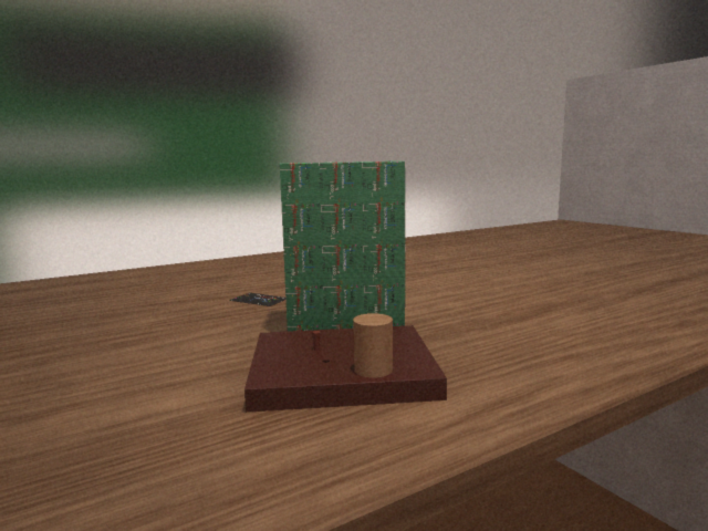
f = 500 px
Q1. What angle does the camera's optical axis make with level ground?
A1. 12 degrees

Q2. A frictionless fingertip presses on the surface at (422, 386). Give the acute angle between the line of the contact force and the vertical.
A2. 90 degrees

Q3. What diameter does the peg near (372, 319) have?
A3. 3.8 cm

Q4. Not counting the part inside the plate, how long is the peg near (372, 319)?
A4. 5.2 cm

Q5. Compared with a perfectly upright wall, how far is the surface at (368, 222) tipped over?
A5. 0 degrees

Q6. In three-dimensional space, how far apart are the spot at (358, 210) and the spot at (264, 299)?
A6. 30.4 cm

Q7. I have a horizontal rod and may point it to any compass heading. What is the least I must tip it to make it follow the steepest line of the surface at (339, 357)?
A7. 0 degrees

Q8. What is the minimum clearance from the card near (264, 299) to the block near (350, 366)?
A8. 19.1 cm

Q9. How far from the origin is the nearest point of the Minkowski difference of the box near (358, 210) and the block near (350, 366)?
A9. 1.6 cm

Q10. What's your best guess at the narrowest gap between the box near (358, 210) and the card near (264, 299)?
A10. 11.0 cm

